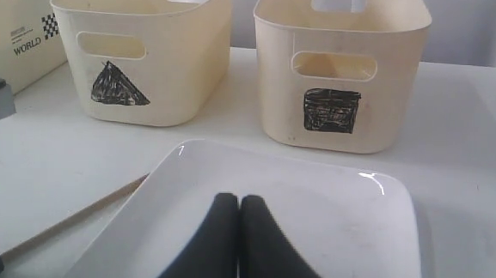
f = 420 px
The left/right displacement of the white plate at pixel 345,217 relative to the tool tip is 9.5 cm to the right.
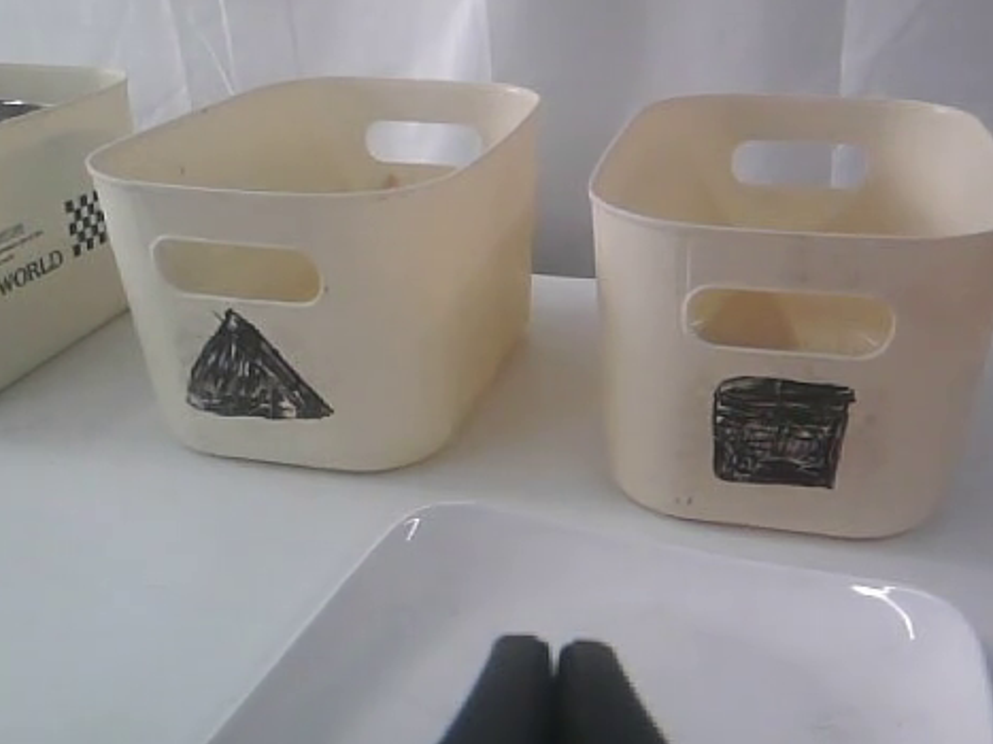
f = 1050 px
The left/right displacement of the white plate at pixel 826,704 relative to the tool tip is 9.7 cm to the right.
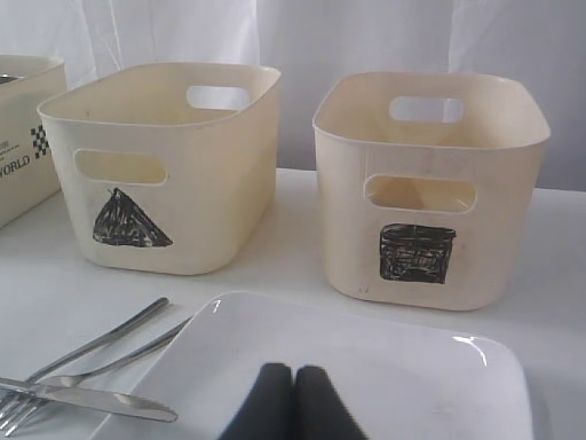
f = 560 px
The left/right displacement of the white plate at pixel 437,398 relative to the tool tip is 9.6 cm to the right.
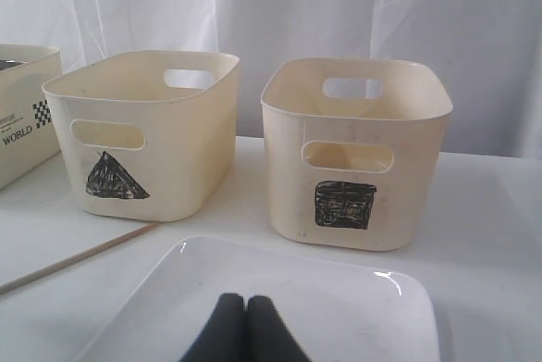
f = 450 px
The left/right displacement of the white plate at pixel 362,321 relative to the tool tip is 9.6 cm to the right.
